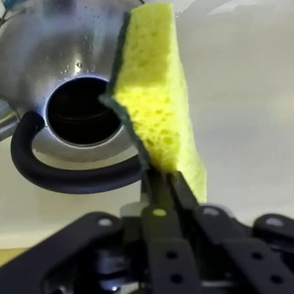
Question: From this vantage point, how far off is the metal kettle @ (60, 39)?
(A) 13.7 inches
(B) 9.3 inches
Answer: A

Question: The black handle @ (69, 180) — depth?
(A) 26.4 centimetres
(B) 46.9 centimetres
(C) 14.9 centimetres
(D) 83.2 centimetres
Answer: A

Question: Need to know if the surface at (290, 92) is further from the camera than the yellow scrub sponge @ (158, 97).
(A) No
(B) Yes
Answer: B

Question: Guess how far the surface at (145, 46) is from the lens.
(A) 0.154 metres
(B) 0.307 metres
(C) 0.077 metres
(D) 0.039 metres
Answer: A

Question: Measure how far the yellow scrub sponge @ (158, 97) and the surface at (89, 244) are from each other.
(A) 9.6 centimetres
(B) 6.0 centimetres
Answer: B

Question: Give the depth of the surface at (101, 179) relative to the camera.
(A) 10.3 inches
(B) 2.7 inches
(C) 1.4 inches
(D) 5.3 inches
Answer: A

